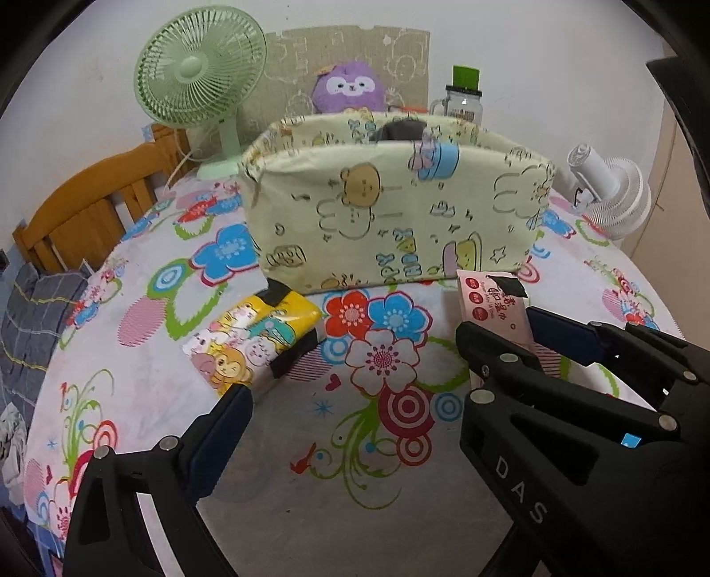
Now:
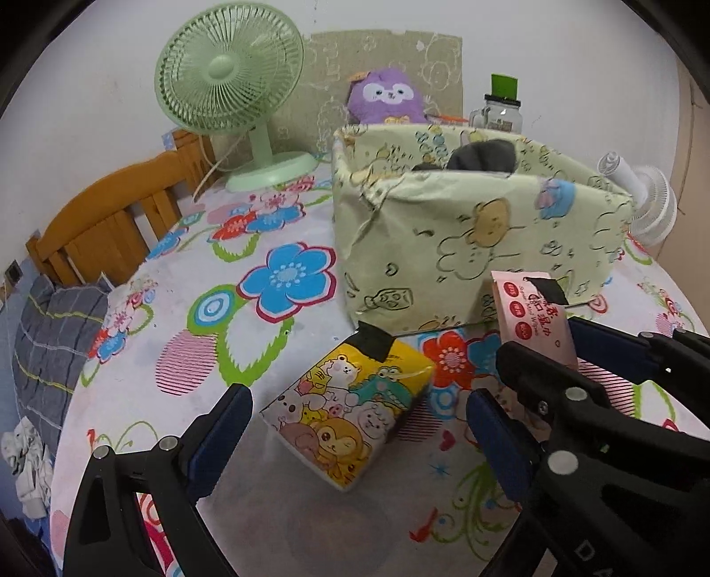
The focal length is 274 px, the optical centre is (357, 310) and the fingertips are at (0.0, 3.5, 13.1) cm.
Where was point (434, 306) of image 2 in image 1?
[327, 263]
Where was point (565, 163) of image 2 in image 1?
[490, 139]
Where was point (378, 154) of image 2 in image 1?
[314, 141]
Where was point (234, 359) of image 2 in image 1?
[178, 316]
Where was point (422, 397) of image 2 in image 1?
[316, 344]
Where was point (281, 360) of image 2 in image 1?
[211, 314]
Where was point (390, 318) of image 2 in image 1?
[292, 275]
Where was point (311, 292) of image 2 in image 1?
[245, 261]
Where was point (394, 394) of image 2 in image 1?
[278, 331]
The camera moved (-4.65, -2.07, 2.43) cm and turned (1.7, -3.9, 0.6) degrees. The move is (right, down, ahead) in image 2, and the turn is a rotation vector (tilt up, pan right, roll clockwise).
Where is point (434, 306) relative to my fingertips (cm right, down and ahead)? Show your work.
Match in image 1: (327, 263)
Lens distortion: small
Corrected for the turn = (327, 263) rotated by (-1.7, 3.9, -0.6) degrees = (345, 272)
Disparity in x = 345 - 434 = -89 px
Pixels from centre = 345 - 357 = -12 px
Depth = (focal length × move right - pixels from centre × move ahead) / disparity = (274 × (-4.65) - (-12) × 2.43) / (-89) = (-1274.1 - (-29.16)) / (-89) = -1244.94 / (-89) = 14.0 cm
Right of the camera = (x - centre x) × depth / focal length = (434 - 357) × 14.0 / 274 = 3.9 cm
Down from the camera = (y - centre y) × depth / focal length = (306 - 310) × 14.0 / 274 = -0.2 cm
From the fingertips = (right, down, depth) - fingertips = (3.9, -0.2, 14.0) - (0.0, 3.5, 13.1) = (3.9, -3.7, 0.9) cm
Between the fingers? no
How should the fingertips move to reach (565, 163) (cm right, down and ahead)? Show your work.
Match in image 1: (490, 139)
Lens distortion: too large to triangulate
Estimated depth ≈ 15.3 cm
Right of the camera ≈ 17.2 cm
Down from the camera ≈ -12.2 cm
From the fingertips = (right, down, depth) - fingertips = (17.2, -12.2, 15.3) - (0.0, 3.5, 13.1) = (17.2, -15.7, 2.2) cm
Between the fingers? no
